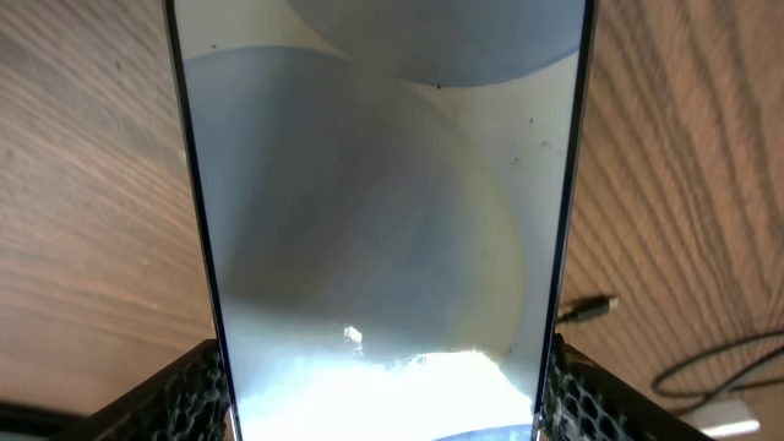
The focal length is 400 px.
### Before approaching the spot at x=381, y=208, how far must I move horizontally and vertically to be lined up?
left: 0.1 centimeters, then up: 4.1 centimeters

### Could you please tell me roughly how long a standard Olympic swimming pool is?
50 metres

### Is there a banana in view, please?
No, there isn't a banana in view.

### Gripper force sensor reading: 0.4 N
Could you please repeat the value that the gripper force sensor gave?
0.4 N

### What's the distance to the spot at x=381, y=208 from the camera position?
7.7 centimeters

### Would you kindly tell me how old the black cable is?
I can't tell the cable's age from a photo.

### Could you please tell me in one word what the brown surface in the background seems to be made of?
Wood

